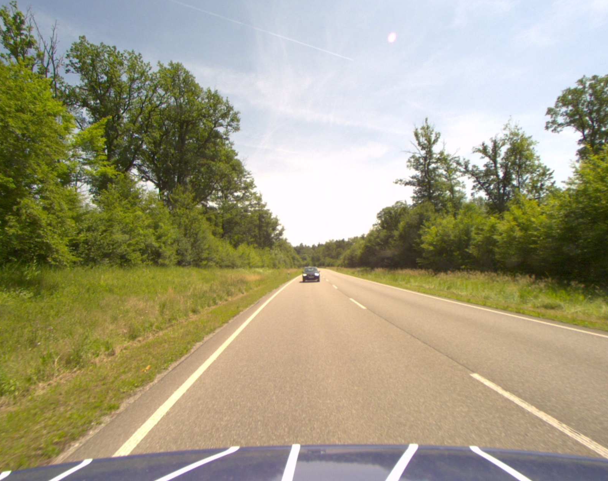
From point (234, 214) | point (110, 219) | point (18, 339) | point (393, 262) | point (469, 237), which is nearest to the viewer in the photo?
point (18, 339)

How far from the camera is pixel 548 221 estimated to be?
64.2 ft

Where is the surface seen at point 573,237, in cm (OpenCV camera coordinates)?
(1284, -5, 1702)

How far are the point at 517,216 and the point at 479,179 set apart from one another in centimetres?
5573

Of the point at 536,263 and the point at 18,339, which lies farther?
the point at 536,263

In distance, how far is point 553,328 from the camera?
8679mm

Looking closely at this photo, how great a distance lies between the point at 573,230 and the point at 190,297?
57.7 feet

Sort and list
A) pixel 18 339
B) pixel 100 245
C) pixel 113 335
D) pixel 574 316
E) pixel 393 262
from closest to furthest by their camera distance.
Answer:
pixel 18 339
pixel 113 335
pixel 574 316
pixel 100 245
pixel 393 262

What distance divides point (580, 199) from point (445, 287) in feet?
25.7

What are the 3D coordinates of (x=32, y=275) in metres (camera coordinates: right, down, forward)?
(-8.59, 1.12, 10.69)

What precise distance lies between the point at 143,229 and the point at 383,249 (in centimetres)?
4400

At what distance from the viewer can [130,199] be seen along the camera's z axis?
21346mm

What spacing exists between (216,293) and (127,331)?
715 centimetres

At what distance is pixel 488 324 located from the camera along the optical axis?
9381 millimetres

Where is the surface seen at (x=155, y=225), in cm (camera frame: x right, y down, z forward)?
(-985, -91, 2276)

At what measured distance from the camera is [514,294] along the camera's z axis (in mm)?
15003

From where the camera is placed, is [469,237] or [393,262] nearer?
[469,237]

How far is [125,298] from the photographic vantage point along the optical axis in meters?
12.3

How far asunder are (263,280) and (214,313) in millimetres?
19237

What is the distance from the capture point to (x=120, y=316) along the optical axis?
9984 mm

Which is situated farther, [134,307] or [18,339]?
[134,307]

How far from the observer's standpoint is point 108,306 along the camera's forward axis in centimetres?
1044

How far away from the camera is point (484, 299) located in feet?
54.1
